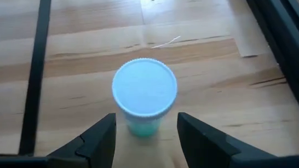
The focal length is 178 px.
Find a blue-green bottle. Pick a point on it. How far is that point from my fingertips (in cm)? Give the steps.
Where the fingertips would meet: pixel (149, 119), depth ≈ 10.9 cm
Blue-green bottle: pixel (144, 94), depth ≈ 7.9 cm
Ahead = object depth - fingertip depth = 7.9 - 10.9 = -3.0 cm
Right of the fingertips ≈ -0.5 cm
Down from the fingertips ≈ -1.6 cm
Total distance = sqrt(ahead^2 + right^2 + down^2) = sqrt((-3.0)^2 + (-0.5)^2 + (-1.6)^2) = 3.4 cm
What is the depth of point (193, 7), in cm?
17.1
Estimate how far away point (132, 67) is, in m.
0.085
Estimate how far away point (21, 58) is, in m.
0.158
